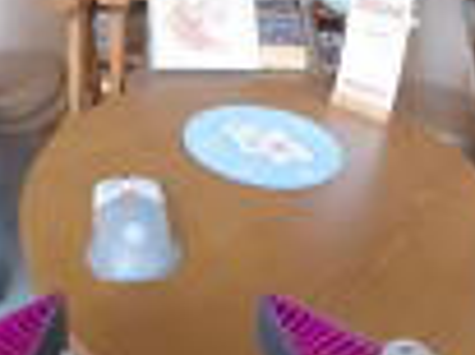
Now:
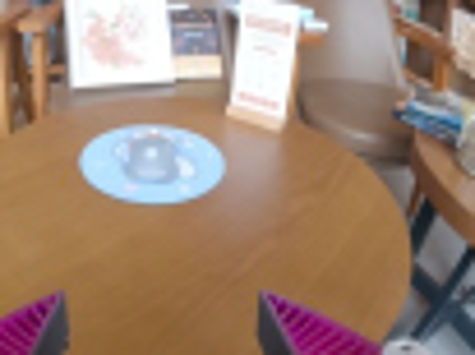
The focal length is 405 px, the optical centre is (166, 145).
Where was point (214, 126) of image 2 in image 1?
[319, 113]
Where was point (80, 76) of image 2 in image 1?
[162, 56]
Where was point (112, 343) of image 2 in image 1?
[248, 350]
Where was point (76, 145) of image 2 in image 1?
[175, 120]
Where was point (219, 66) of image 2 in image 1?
[302, 58]
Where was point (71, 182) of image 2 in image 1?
[176, 159]
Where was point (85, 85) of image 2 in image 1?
[167, 66]
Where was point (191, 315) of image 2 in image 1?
[334, 316]
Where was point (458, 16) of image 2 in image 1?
out of view
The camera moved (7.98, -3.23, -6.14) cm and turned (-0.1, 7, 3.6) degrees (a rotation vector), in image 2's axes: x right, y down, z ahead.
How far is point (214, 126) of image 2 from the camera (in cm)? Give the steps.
In image 1: (319, 113)
Lens distortion: too large to triangulate
Estimated depth: about 67.8 cm
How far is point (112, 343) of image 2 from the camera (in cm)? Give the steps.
In image 1: (248, 350)
Lens distortion: too large to triangulate
Estimated depth: about 31.4 cm
